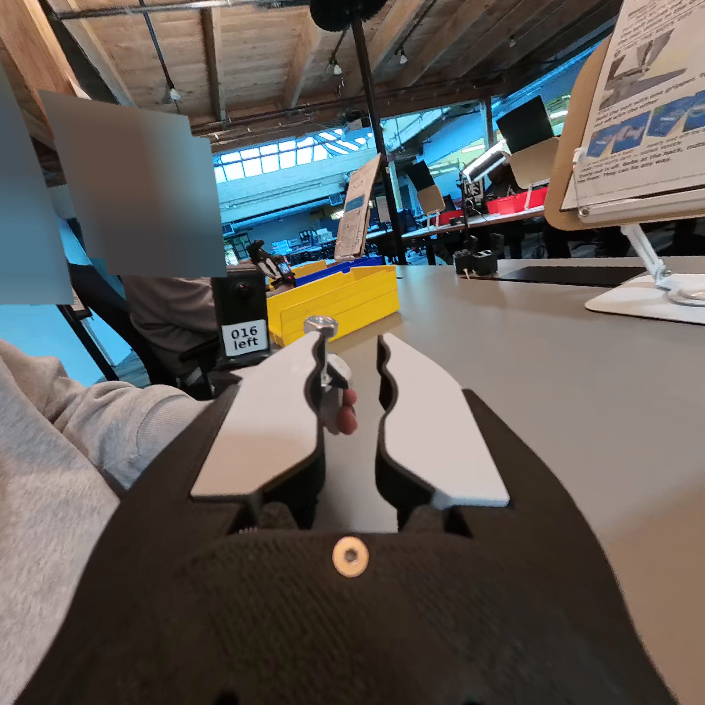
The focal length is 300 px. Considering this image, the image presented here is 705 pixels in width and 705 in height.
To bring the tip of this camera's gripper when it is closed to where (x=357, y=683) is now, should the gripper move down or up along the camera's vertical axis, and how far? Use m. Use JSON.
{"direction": "down", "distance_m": 0.050}

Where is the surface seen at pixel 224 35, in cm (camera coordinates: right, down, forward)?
(-150.5, -374.0, 348.9)

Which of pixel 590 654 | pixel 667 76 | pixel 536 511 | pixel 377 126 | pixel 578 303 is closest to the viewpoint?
pixel 590 654

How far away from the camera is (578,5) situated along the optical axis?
15.134 ft

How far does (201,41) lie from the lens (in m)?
3.509

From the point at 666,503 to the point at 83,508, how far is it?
0.432 m

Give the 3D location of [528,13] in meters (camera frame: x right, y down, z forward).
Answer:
(2.650, -5.098, 4.451)

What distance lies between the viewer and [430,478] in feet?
0.223

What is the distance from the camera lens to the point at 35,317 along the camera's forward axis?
3.085 metres

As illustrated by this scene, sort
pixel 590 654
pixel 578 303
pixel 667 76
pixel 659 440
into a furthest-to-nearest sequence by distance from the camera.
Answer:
1. pixel 578 303
2. pixel 667 76
3. pixel 659 440
4. pixel 590 654

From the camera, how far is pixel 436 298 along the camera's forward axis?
71.1 cm

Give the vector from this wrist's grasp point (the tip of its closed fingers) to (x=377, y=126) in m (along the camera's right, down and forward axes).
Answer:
(0.133, -1.209, 1.443)

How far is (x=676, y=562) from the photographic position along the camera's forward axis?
0.156m

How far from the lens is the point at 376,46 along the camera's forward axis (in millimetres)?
4346

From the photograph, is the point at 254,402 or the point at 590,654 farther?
the point at 254,402

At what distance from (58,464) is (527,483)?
1.215 feet

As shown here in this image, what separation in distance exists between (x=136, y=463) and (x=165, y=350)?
0.856m

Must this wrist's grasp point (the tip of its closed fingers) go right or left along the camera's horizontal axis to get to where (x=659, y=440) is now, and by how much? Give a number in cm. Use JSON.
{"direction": "right", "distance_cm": 23.1}

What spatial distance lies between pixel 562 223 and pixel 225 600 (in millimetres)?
540

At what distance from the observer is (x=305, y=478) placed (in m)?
0.071

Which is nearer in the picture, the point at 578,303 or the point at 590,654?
the point at 590,654

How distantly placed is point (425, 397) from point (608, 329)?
42.2cm

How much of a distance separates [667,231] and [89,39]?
17.338ft

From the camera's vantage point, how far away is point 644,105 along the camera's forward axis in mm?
334

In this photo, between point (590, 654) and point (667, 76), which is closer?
point (590, 654)

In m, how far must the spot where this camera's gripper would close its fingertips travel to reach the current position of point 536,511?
0.101

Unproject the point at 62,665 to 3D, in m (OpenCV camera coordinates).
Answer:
(-0.041, 0.044, 0.042)
